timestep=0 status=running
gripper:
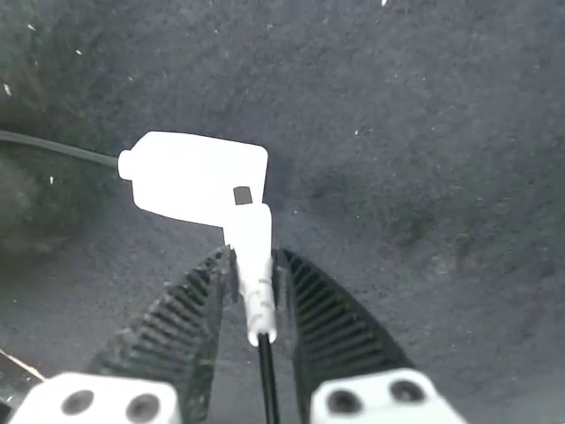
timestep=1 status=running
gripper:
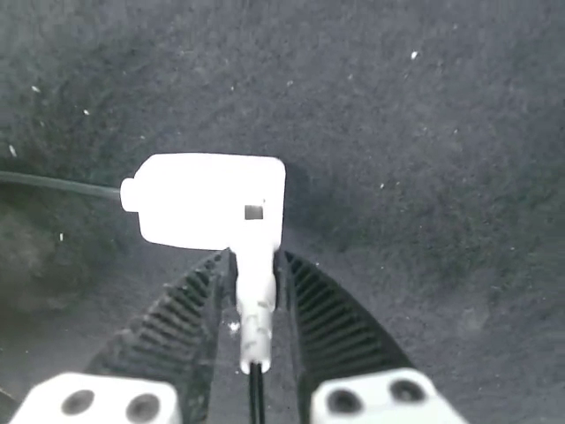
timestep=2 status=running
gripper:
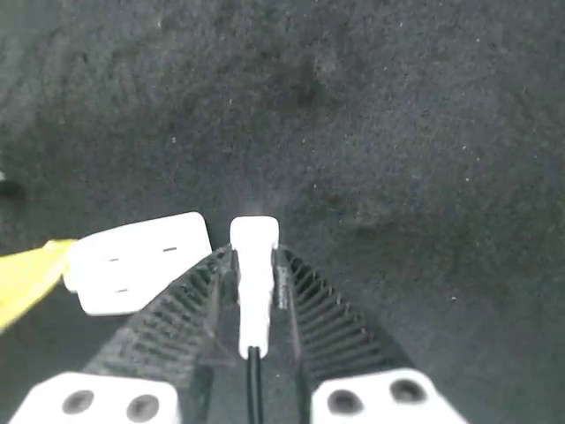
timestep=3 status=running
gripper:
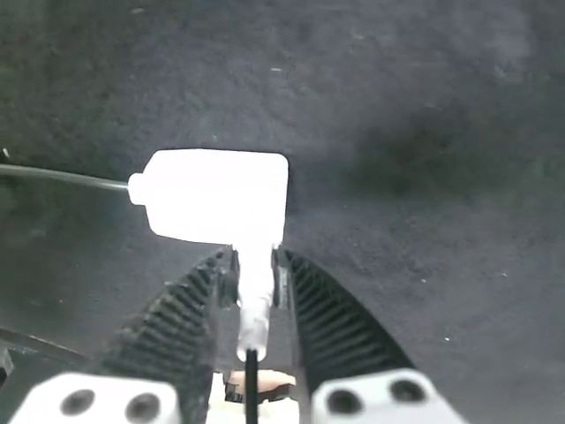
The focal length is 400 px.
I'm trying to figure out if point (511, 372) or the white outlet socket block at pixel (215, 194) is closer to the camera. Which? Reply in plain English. The nearer one is the white outlet socket block at pixel (215, 194).
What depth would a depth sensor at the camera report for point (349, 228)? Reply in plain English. Its depth is about 157 mm.
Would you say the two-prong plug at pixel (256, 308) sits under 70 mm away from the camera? no
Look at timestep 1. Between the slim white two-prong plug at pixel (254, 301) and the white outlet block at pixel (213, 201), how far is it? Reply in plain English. That's roughly 36 mm.
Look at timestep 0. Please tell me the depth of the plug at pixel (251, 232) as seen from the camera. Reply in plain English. That's 121 mm.
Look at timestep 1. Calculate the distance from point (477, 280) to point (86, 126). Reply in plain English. Looks like 159 mm.
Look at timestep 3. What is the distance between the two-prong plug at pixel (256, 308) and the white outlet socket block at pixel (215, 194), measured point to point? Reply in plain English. Somewhere around 40 mm.
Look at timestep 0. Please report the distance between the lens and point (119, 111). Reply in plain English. Roughly 155 mm.
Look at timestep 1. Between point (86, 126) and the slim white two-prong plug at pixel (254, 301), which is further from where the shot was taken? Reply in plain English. I'd go with point (86, 126).
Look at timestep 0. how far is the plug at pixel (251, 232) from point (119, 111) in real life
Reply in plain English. Roughly 77 mm.
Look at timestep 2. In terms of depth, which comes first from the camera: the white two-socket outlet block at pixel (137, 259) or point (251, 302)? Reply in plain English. Point (251, 302) is nearer.
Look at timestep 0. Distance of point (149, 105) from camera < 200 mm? yes
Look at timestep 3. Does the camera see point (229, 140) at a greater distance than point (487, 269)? no
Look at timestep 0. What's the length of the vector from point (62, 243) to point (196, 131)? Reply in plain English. ~91 mm
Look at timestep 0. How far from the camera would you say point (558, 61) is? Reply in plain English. Depth: 134 mm.
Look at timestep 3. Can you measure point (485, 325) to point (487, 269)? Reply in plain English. I get 38 mm.
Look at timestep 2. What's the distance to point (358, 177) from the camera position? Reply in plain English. Looks like 155 mm.
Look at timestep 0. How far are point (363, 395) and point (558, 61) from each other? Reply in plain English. Looks like 129 mm.
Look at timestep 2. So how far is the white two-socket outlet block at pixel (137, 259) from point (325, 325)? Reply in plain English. Best guess: 90 mm.
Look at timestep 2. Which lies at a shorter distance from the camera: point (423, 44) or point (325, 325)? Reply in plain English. Point (325, 325) is the nearer one.
